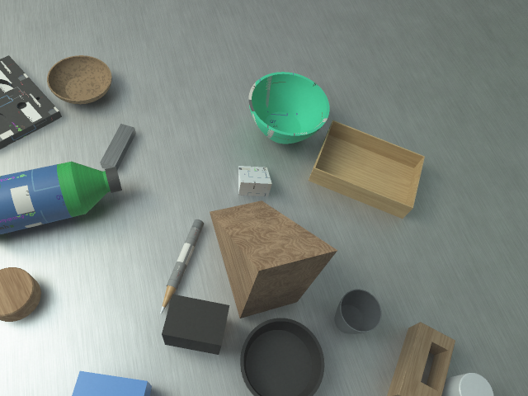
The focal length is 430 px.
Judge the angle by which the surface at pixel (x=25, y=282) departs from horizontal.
0 deg
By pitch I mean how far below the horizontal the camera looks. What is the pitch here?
60 deg
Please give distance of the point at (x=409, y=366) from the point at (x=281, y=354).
14 cm
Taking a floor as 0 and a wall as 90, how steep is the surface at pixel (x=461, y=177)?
0 deg
